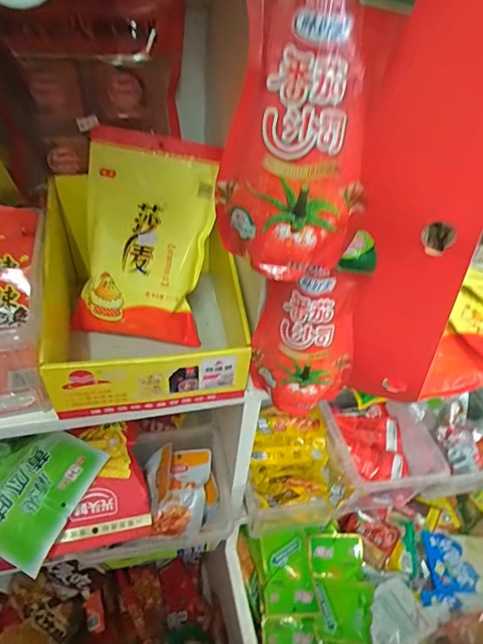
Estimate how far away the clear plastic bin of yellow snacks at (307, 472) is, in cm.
66.5
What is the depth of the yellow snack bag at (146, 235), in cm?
47.8
